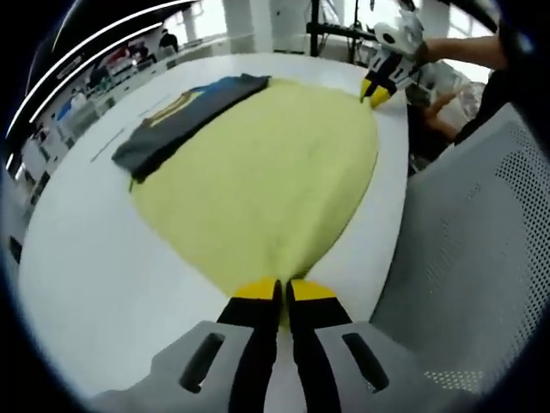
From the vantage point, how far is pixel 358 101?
10.89 inches

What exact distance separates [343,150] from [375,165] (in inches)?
1.67

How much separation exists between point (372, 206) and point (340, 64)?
1.777ft

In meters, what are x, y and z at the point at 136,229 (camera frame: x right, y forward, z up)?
(-0.158, 0.148, -0.029)

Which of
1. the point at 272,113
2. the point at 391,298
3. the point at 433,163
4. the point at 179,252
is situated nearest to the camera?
the point at 391,298

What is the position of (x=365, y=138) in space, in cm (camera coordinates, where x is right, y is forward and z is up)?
(10.9, 21.3, 8.4)

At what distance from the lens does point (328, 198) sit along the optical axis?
0.526 ft

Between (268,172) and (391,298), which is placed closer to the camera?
(391,298)

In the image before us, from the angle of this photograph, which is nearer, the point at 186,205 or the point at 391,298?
the point at 391,298

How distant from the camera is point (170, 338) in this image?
0.305 ft

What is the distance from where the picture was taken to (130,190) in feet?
0.576

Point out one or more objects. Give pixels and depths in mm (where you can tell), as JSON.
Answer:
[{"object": "grey perforated panel", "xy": [481, 249]}, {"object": "yellow cloth", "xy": [258, 172], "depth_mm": 181}, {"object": "white table", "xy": [78, 258]}, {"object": "folded dark shirt", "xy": [186, 117], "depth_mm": 258}]

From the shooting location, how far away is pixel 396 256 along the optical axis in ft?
0.447

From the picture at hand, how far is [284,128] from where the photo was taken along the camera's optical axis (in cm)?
22.4

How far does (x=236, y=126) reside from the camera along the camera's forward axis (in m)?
0.231

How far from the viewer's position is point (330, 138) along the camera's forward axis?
21.2 cm

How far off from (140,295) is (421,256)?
244mm

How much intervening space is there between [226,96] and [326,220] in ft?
0.948
